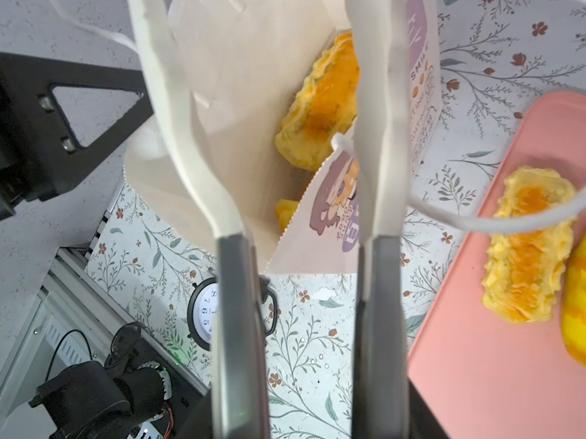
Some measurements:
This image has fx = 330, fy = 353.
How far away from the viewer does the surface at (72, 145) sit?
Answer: 18.2 centimetres
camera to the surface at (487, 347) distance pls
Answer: 33.8 centimetres
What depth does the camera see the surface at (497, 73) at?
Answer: 36.1 centimetres
